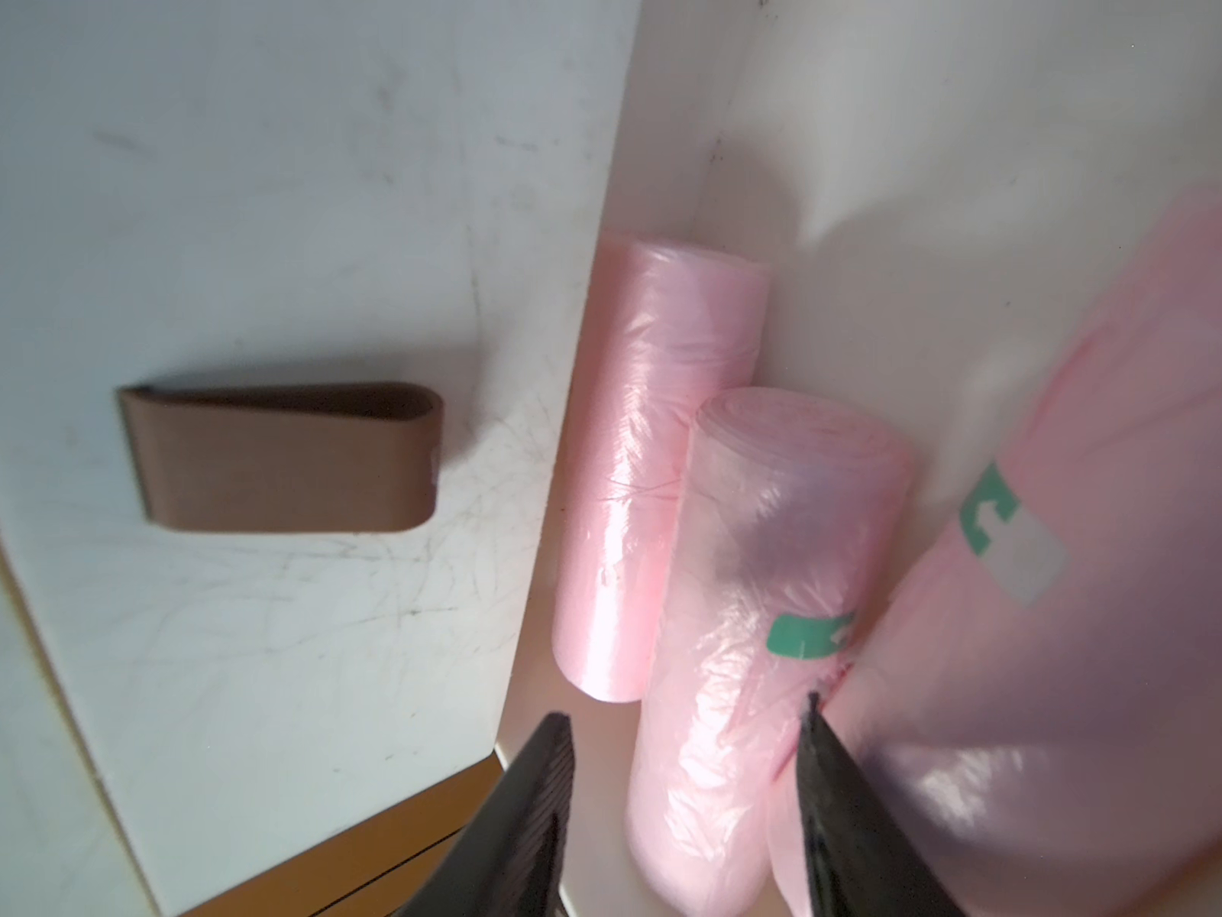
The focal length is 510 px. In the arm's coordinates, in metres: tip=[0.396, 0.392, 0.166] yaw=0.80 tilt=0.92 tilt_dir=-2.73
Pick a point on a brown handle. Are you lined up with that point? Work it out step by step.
Brown handle: pixel (288, 456)
Going straight down, the gripper lands at: (757, 700)
Offset right in the picture: about -0.026 m
Offset up in the picture: about 0.051 m
Picture right, in the arm's axes = (cos(yaw), sin(yaw)) = (cos(0.80), sin(0.80)) = (0.697, 0.717)
Picture up, in the arm's axes = (-sin(yaw), cos(yaw)) = (-0.717, 0.697)
Move = offset right * picture right + offset up * picture up = -0.026 * (0.697, 0.717) + 0.051 * (-0.717, 0.697) = (-0.055, 0.017) m
Goal = tip + move = (0.396, 0.392) + (-0.055, 0.017) = (0.341, 0.409) m
Distance to move = sqrt((-0.055)^2 + 0.017^2) = 0.058 m
Lined up (within 0.02 m)? 0.058 >= 0.02, so no
